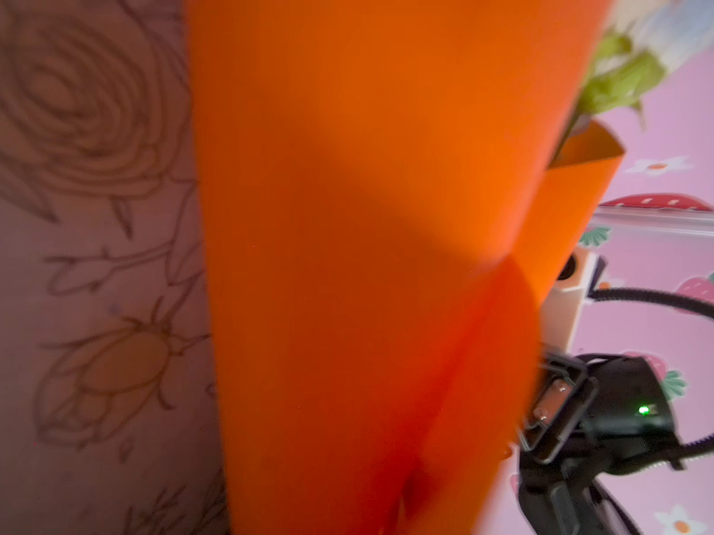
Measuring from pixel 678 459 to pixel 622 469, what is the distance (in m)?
0.037

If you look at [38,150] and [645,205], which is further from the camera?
[645,205]

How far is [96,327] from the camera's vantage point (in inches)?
1.78

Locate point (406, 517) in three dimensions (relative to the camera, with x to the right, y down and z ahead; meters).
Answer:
(0.012, 0.056, 0.069)

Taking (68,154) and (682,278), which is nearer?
(68,154)

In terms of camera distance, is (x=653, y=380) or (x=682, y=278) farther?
(x=682, y=278)

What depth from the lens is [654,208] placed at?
1.770 feet

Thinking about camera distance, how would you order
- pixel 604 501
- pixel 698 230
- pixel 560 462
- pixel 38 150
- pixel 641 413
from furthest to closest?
pixel 698 230
pixel 604 501
pixel 560 462
pixel 641 413
pixel 38 150

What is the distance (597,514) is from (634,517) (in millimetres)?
459

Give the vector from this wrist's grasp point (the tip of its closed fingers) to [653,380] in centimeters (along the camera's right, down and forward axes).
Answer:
(23.7, 2.9, 14.7)

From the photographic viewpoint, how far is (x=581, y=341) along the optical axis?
1.952 feet

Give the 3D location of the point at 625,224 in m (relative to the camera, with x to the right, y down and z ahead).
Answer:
(0.490, -0.072, 0.566)

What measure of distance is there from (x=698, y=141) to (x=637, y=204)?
0.792 feet

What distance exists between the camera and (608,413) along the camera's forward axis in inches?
9.40

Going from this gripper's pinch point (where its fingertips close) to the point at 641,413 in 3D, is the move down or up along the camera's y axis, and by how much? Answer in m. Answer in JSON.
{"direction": "down", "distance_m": 0.049}

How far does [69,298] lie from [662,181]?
0.622 meters

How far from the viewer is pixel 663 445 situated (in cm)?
23.0

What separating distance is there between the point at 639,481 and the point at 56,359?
82.3cm

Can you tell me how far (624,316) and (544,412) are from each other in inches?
20.57

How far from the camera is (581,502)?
10.05 inches

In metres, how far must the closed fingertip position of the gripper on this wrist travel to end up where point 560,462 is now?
0.263

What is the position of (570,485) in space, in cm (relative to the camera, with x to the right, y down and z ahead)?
(18.3, 17.6, 25.5)

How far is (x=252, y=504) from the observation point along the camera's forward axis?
0.179 ft

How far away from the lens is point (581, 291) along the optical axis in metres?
0.226

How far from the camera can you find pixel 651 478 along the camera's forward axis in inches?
20.97

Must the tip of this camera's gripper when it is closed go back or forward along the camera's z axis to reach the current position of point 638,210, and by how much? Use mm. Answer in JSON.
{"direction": "forward", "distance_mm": 460}

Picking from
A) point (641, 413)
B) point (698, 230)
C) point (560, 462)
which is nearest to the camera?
point (641, 413)
